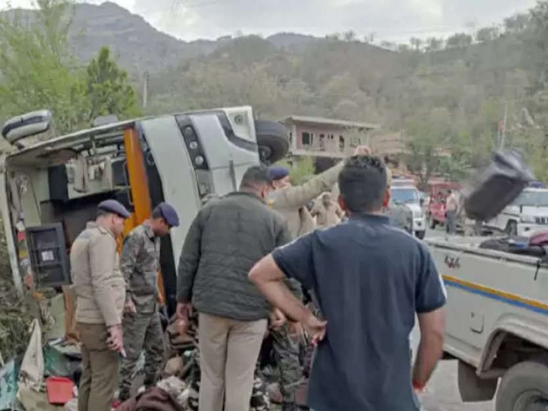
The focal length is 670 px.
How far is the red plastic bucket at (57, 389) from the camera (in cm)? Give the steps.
Edge pixels: (45, 385), (74, 385)
Real span ≈ 22.3 cm
Span in pixels = 74 − 45 = 29 px
Distance from the camera = focal length × real span / span in pixels = 670 × 22.3 / 29 = 515.2 cm
